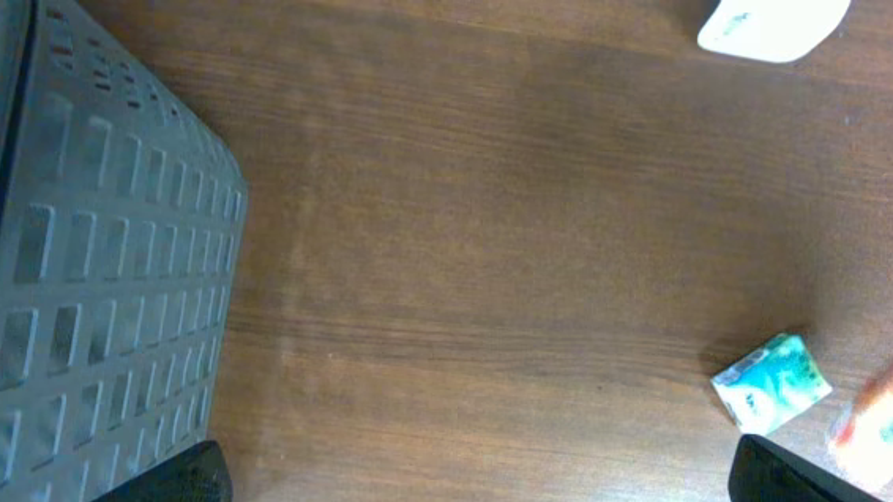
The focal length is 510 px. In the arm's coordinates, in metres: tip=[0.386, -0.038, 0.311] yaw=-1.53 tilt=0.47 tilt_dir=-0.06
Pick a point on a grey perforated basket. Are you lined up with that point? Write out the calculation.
Grey perforated basket: at (112, 196)
Where the gripper would land: (463, 331)
Error right in the picture ≈ -0.151 m
Error up in the picture ≈ 0.070 m
Picture right, in the arm's axes = (cos(yaw), sin(yaw)) = (cos(-1.53), sin(-1.53)) = (0.041, -0.999)
Picture up, in the arm's axes = (-sin(yaw), cos(yaw)) = (0.999, 0.041)
Move = error right * picture right + error up * picture up = -0.151 * (0.041, -0.999) + 0.070 * (0.999, 0.041) = (0.064, 0.154) m
New position = tip + move = (0.386, -0.038) + (0.064, 0.154) = (0.450, 0.116) m
Distance to move = sqrt(0.064^2 + 0.154^2) = 0.167 m
Lined up (within 0.02 m)? 0.167 >= 0.02, so no
